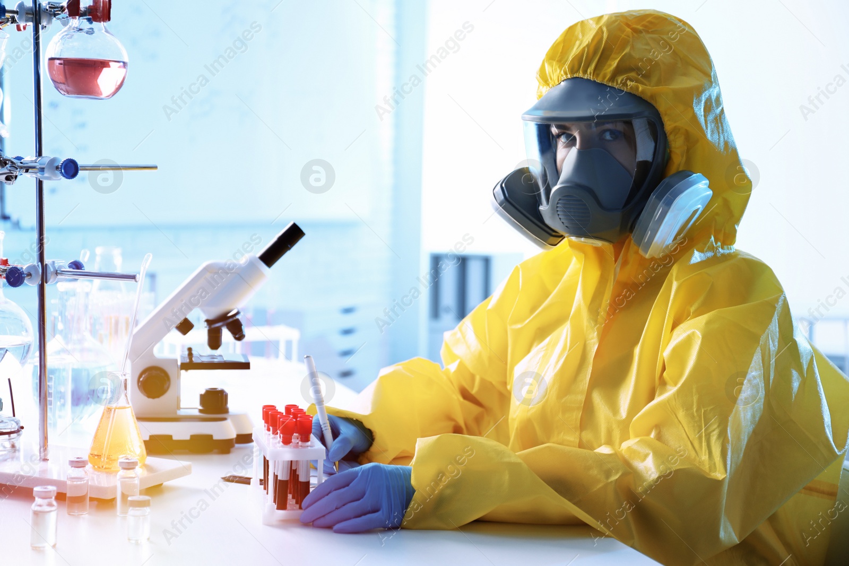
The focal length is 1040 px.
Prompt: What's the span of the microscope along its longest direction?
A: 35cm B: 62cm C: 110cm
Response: A: 35cm

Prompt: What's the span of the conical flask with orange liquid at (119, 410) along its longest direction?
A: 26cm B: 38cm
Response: A: 26cm

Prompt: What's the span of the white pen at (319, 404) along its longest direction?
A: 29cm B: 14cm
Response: B: 14cm

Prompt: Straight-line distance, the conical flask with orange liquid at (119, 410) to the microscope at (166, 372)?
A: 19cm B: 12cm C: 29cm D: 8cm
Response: A: 19cm

